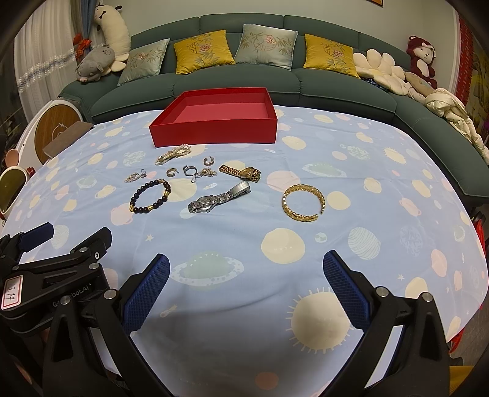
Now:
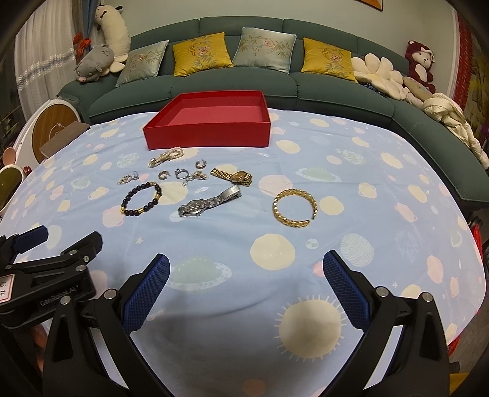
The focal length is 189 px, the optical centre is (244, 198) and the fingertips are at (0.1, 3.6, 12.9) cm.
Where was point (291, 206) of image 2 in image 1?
[300, 201]
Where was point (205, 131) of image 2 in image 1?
[212, 128]
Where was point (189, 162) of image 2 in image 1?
[197, 159]
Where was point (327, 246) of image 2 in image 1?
[335, 240]
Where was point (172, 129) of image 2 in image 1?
[178, 127]
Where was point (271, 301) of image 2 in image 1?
[282, 294]
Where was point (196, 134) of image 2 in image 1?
[202, 131]
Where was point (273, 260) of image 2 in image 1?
[283, 254]
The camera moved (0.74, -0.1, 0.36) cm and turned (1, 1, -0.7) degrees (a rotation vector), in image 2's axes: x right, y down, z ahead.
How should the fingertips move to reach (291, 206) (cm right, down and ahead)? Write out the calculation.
In image 1: (300, 201)
Lens distortion: small
Without the rotation = (300, 201) rotated by (-1, -1, 0.7) degrees = (296, 205)
Shift in x = 296 − 291 = 5 px, too small to triangulate
Estimated depth ≈ 23.4 cm
Right of the camera ≈ 6.0 cm
Down from the camera ≈ 1.1 cm
From the fingertips = (right, down, depth) − fingertips = (6.0, 1.1, 23.4) − (0.1, 3.6, 12.9) = (5.9, -2.5, 10.5) cm
Between the fingers? no
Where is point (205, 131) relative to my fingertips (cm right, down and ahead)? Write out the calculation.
In image 1: (212, 128)
Lens distortion: small
Without the rotation = (212, 128) rotated by (-1, -1, 0.7) degrees = (210, 131)
Shift in x = 210 − 205 = 5 px, too small to triangulate
Estimated depth ≈ 30.8 cm
Right of the camera ≈ -6.8 cm
Down from the camera ≈ -11.6 cm
From the fingertips = (right, down, depth) − fingertips = (-6.8, -11.6, 30.8) − (0.1, 3.6, 12.9) = (-6.9, -15.2, 17.9) cm
Between the fingers? no
